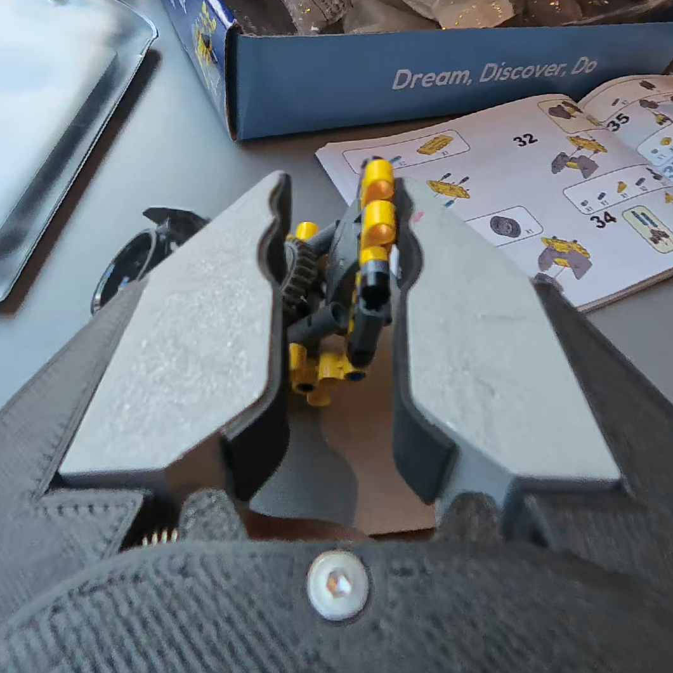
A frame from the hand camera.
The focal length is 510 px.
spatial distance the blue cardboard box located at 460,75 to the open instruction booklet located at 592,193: 9.4 centimeters
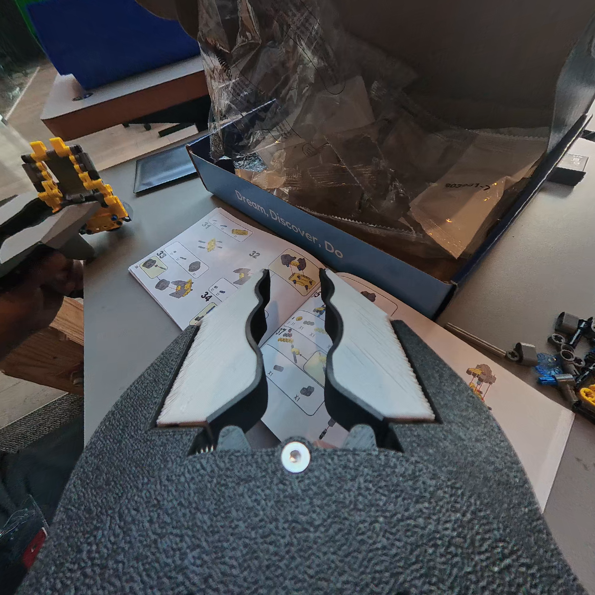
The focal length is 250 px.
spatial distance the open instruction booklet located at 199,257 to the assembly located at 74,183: 14.1 centimeters
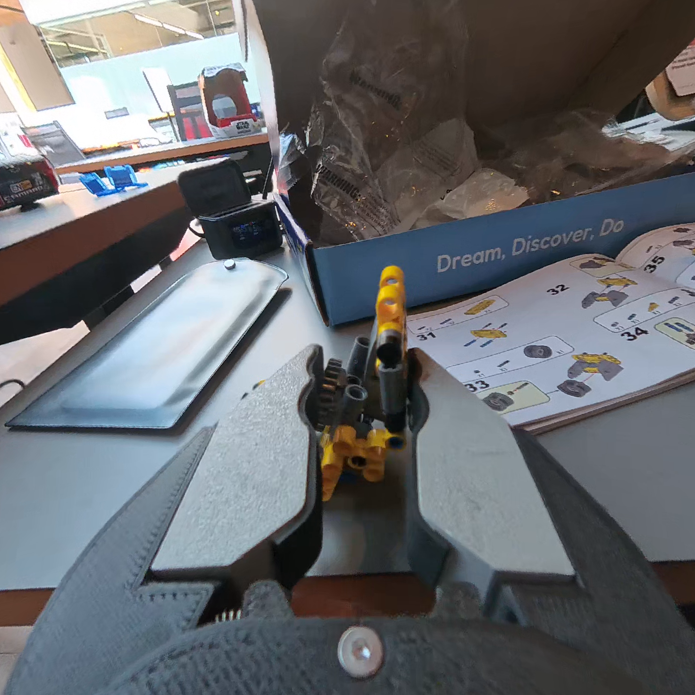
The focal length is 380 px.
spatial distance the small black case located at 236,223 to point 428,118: 22.0 centimeters
